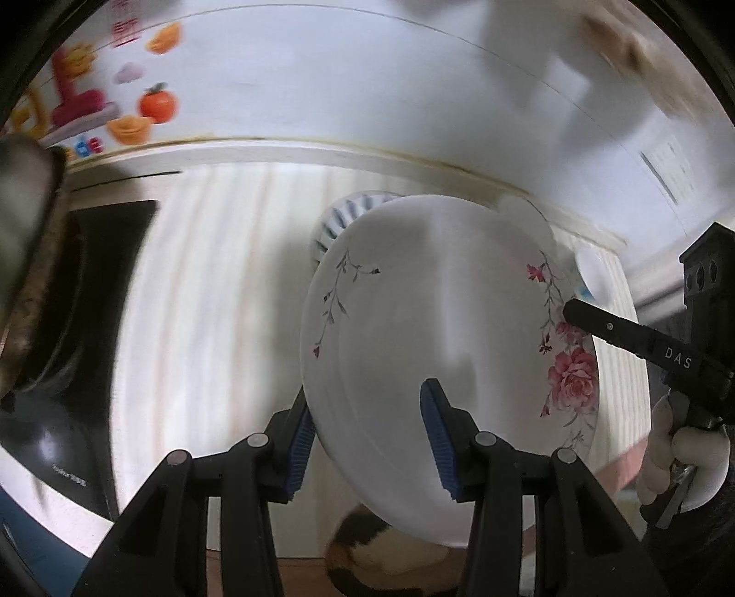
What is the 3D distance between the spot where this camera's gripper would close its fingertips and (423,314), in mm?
45

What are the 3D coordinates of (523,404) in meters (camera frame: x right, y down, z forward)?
(0.090, 0.054, 0.140)

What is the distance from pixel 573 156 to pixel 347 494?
57.4 cm

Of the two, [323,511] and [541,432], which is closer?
[541,432]

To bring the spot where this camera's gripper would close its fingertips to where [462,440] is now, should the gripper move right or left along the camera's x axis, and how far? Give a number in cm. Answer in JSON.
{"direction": "right", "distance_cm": 2.6}

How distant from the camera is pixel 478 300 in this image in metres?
0.153

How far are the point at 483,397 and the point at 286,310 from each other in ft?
0.709

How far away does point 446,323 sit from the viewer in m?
0.146

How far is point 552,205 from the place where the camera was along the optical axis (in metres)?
0.434

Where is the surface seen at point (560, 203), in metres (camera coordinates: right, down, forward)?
(0.380, -0.215, 0.435)

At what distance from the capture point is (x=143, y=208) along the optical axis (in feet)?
0.916

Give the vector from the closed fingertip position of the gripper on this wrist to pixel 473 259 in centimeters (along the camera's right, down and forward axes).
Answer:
(5.9, -6.4, 2.0)

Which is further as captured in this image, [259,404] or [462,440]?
[259,404]

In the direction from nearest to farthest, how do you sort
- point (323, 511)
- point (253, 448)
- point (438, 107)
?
1. point (253, 448)
2. point (323, 511)
3. point (438, 107)

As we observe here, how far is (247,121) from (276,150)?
6.2 centimetres

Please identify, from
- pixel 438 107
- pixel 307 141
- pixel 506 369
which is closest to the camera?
pixel 506 369

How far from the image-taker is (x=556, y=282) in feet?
0.506

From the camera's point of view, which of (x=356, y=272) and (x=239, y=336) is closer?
(x=356, y=272)

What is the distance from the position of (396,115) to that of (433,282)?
0.930 ft

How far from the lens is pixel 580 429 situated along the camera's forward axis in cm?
12.4

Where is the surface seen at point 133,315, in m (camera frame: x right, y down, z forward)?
(-0.273, 0.005, 0.237)

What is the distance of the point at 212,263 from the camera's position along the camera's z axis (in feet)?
0.930

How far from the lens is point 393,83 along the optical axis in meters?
0.250

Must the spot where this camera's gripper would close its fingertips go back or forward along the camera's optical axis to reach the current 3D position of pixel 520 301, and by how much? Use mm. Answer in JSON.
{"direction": "forward", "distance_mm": 26}

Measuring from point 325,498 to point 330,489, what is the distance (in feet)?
0.036

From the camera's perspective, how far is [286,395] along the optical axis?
258 mm

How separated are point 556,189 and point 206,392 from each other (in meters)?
0.619
